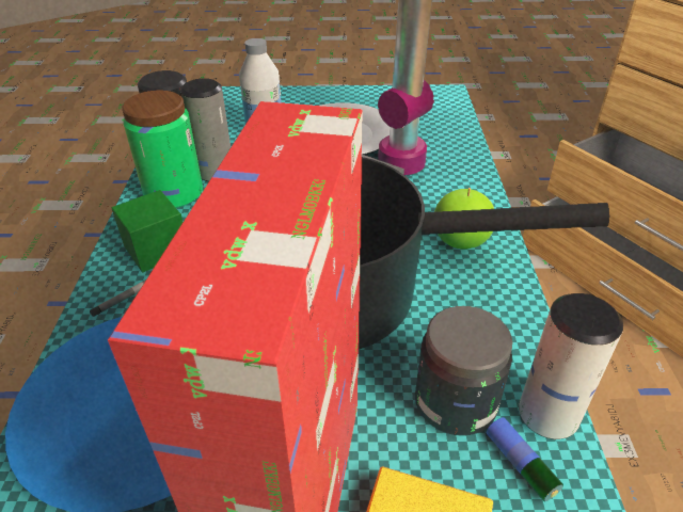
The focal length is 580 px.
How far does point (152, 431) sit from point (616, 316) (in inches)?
13.67

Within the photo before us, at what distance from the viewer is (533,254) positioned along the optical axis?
165.2cm

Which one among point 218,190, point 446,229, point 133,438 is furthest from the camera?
point 446,229

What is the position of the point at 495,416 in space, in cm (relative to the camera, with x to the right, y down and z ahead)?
(13.7, 14.3, 51.4)

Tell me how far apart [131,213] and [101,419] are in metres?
0.242

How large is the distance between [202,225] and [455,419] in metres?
0.323

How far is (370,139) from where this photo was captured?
899mm

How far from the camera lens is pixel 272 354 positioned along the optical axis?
7.79 inches

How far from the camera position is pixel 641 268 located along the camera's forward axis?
4.468ft

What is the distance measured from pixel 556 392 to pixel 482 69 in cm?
240.6

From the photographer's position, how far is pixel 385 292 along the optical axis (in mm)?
550

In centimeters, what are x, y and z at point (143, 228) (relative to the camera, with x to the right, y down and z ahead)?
(-22.0, -3.0, 64.3)

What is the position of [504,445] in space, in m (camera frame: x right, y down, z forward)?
(0.137, 0.159, 0.486)

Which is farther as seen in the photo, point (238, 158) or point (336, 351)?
point (336, 351)

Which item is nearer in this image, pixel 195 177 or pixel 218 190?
pixel 218 190

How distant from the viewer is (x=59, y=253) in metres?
1.672

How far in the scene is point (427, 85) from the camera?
2.554 feet

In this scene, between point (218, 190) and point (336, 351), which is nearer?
point (218, 190)

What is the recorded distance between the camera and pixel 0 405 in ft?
4.196

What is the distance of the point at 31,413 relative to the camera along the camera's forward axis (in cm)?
51.3

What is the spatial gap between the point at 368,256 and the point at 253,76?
333 mm

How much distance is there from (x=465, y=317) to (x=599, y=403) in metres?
0.948

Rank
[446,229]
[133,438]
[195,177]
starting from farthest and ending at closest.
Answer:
[195,177] > [446,229] > [133,438]
